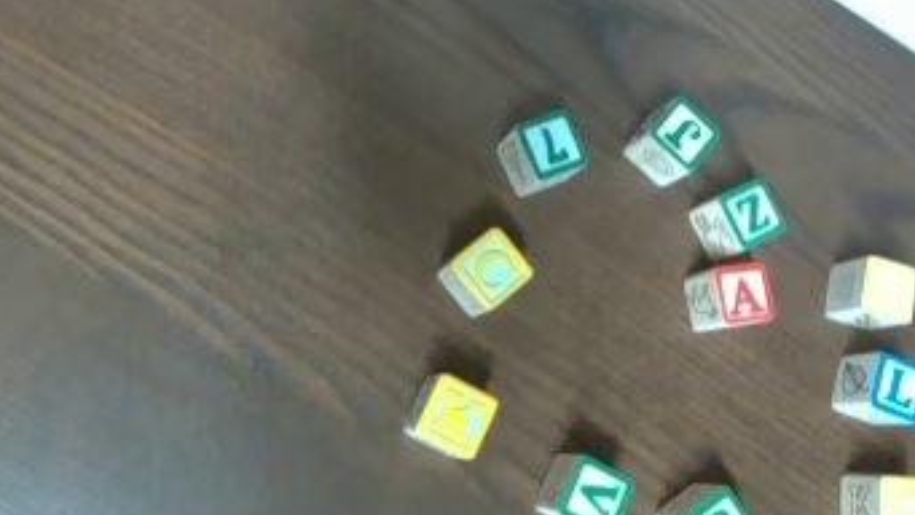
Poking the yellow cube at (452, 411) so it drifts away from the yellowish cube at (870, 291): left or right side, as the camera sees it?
right
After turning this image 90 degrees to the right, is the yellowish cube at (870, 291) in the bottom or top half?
bottom
